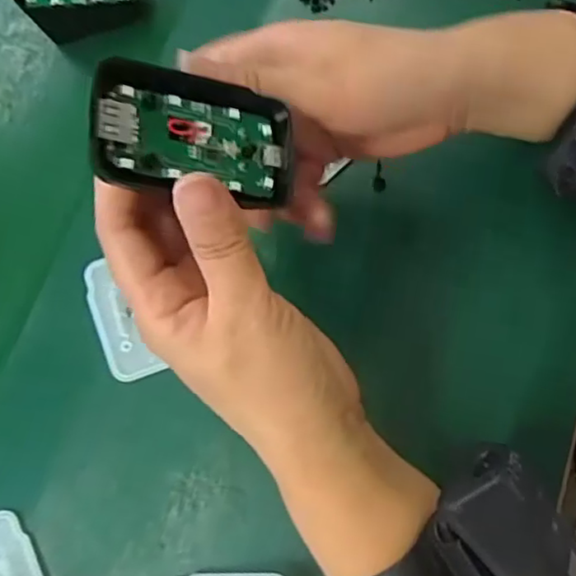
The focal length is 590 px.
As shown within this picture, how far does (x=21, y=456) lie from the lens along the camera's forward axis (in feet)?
1.08

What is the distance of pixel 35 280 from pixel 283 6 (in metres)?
0.53

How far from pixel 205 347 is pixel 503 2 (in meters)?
0.30

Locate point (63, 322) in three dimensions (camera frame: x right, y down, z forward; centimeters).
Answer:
(-12.3, 1.9, 36.5)

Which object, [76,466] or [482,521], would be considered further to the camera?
[76,466]

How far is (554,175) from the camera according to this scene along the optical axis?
0.870ft

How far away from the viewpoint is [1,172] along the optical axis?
2.487 ft

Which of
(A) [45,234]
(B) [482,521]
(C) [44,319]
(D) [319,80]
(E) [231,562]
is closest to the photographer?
(B) [482,521]

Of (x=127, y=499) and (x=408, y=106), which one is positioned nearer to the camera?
(x=408, y=106)

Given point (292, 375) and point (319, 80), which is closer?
point (292, 375)

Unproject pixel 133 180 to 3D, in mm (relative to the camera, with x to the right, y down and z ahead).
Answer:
(-48, -35, 204)

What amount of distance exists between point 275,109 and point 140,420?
187mm

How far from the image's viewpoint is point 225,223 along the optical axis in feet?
0.68

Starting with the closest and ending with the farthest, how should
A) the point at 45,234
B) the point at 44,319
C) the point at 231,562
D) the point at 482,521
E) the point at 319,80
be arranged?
the point at 482,521 → the point at 319,80 → the point at 231,562 → the point at 44,319 → the point at 45,234

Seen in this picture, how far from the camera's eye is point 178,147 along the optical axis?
21.5 cm

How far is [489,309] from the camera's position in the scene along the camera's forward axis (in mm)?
318

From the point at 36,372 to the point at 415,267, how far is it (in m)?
0.21

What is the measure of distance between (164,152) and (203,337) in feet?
0.21

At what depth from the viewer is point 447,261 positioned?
325 millimetres

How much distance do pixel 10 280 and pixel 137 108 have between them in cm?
63.3

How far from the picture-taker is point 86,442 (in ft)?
1.08

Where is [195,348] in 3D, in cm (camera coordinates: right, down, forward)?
(-3.0, 2.1, 21.5)

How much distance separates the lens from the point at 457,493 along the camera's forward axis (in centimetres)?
20.7
